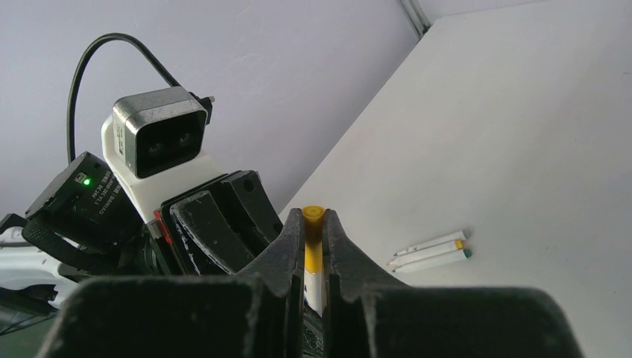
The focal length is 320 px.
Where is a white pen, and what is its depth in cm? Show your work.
Pixel: (451, 246)
Edge pixels: (386, 263), (462, 243)
Apparent size = √((462 - 386)² + (263 - 243)²) = 79 px
Real size ≈ 11.2 cm
Distance from the camera = focal length × real size / apparent size = 320 × 11.2 / 79 = 45.4 cm
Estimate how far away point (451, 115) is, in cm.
57.1
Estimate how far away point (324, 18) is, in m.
0.694
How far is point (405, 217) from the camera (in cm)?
50.9
